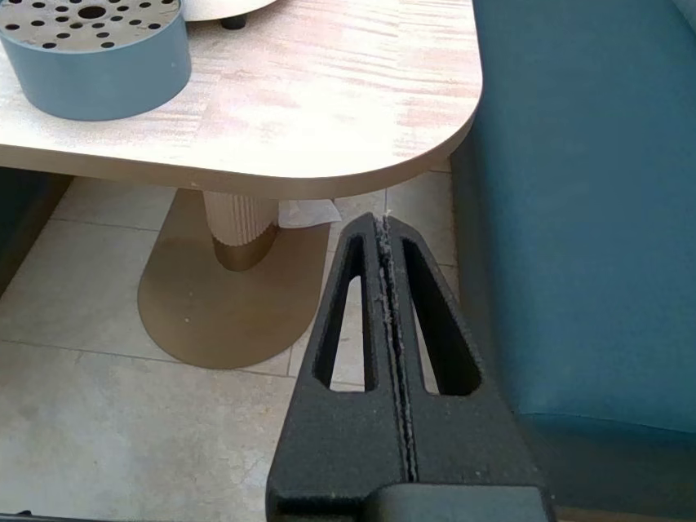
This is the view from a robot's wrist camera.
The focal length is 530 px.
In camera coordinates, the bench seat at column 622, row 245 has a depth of 745 millimetres.
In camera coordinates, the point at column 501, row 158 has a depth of 858 millimetres.
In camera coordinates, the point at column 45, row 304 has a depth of 1093 millimetres.
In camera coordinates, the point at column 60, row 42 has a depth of 321 millimetres.
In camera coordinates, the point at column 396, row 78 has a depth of 412 millimetres.
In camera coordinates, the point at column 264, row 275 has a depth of 1190 millimetres.
